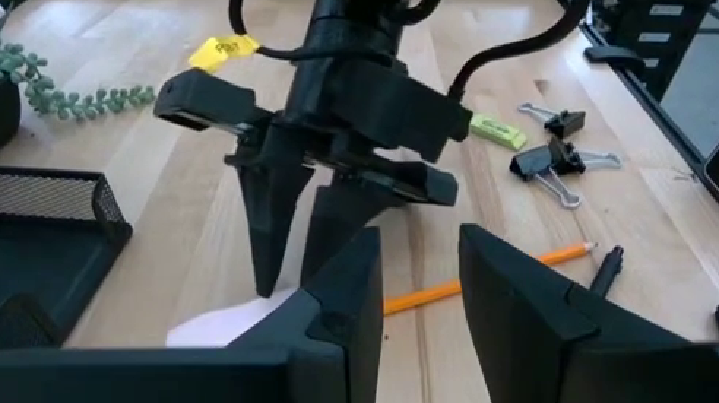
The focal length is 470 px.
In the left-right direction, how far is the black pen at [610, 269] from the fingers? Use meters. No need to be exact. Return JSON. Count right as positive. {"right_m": 0.14}
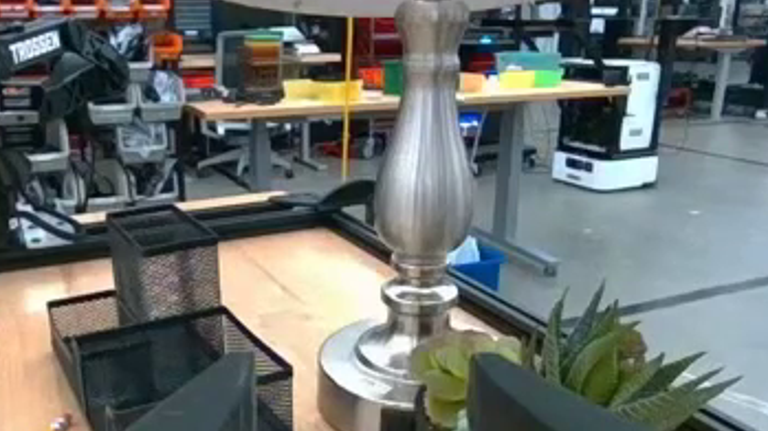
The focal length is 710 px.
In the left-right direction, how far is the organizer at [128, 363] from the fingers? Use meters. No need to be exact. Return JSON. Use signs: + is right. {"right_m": -0.12}
